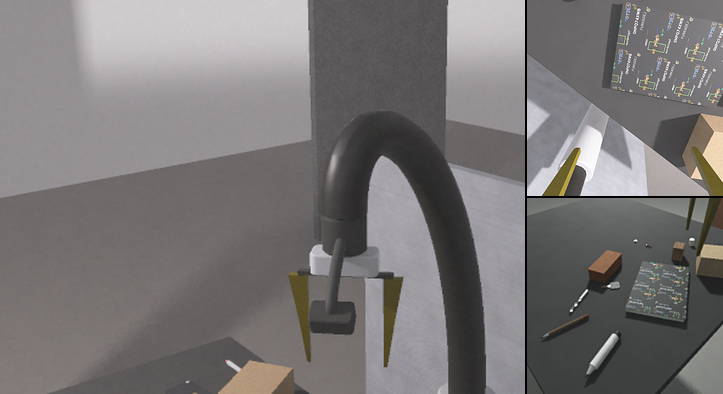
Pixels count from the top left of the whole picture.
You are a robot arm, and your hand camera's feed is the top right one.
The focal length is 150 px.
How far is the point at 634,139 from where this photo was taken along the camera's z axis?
102.4cm

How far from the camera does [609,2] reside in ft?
0.803

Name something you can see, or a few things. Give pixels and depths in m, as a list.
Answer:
- box (717,145): 0.279 m
- book (675,55): 0.261 m

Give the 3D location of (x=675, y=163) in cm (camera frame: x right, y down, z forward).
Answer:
(12.9, 16.7, 38.8)

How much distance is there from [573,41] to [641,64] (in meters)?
0.127

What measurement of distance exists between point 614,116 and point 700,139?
7.25 inches

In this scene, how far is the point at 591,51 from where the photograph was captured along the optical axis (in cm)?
27.9

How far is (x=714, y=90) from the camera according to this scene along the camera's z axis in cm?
28.4

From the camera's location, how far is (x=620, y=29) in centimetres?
24.9

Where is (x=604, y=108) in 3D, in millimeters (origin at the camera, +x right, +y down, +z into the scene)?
(-45, 22, 330)

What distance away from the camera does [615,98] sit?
318 mm

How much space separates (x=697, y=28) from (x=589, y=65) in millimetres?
196

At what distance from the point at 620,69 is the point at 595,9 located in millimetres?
104

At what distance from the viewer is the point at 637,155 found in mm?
926

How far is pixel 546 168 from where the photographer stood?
51.0 cm
